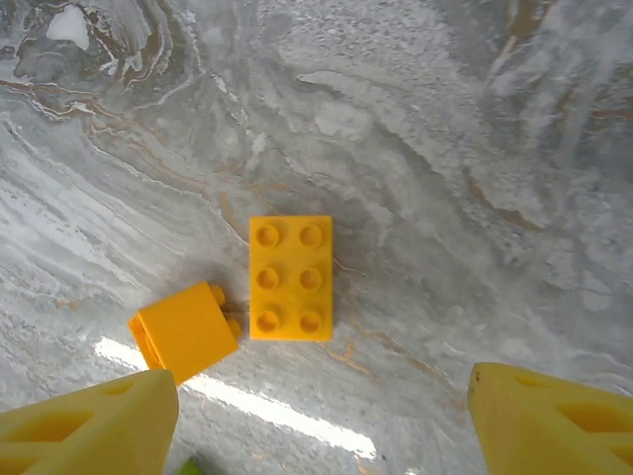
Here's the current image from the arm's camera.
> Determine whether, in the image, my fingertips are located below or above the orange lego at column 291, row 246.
Below
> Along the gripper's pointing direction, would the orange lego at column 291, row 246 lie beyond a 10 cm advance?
No
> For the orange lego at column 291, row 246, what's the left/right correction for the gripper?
Left by 11 mm
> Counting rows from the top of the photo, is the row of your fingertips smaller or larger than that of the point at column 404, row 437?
Smaller
